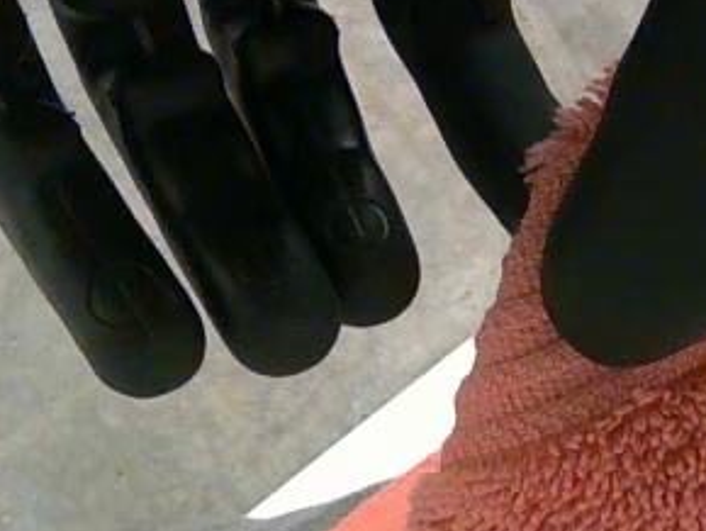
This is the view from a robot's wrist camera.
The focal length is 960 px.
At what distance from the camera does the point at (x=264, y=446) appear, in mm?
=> It's about 574 millimeters away.
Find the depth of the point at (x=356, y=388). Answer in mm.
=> 587 millimeters, roughly.
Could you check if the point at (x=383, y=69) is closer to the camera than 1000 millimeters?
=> yes
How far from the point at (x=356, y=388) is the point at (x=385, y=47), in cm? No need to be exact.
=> Around 20 centimeters, point to point.
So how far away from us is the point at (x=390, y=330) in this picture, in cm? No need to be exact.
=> About 59 centimeters from the camera.
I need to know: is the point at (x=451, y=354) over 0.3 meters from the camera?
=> yes
